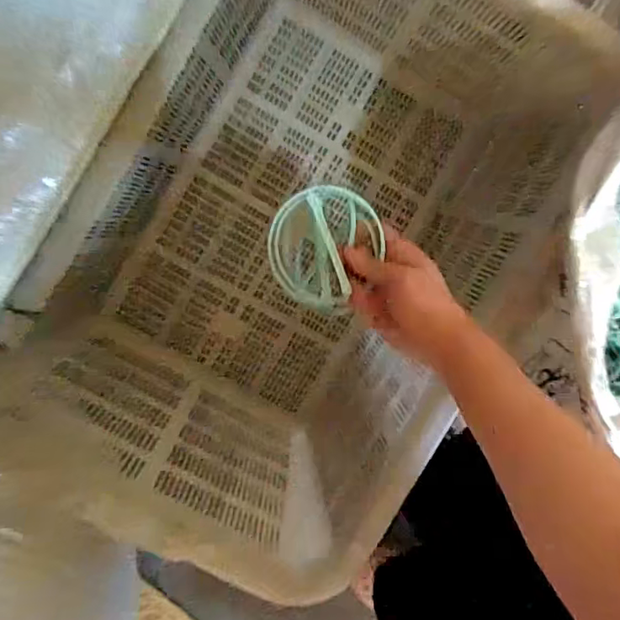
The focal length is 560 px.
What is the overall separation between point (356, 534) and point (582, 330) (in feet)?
1.029

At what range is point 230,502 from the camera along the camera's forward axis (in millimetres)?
634

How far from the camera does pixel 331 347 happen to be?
31.31 inches

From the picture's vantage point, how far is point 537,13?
477 millimetres

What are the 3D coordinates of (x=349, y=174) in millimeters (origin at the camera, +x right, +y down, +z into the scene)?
(56, -190, 758)

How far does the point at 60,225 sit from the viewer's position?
1.758 ft

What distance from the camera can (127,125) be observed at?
1.751ft

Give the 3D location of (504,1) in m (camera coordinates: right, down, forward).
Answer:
(0.181, -0.288, 0.488)

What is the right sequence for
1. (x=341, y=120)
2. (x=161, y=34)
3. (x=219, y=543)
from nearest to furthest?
(x=161, y=34)
(x=219, y=543)
(x=341, y=120)

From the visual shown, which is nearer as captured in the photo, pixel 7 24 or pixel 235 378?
pixel 7 24

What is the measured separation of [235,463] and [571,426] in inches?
16.84

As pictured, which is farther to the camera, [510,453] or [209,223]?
[209,223]

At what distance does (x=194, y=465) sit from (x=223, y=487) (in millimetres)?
40

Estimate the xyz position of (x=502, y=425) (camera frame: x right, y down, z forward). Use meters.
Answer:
(0.132, 0.077, 0.384)

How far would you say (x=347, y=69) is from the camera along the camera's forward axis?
725 mm

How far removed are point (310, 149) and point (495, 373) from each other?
1.515 feet

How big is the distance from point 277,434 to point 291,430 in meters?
0.025

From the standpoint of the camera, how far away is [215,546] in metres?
0.581

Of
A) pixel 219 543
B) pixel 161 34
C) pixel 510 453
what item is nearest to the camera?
pixel 510 453

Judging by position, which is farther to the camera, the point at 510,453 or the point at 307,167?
the point at 307,167

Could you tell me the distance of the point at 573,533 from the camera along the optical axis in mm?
342

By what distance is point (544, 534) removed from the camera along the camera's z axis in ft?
1.162

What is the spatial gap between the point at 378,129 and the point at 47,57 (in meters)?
0.419
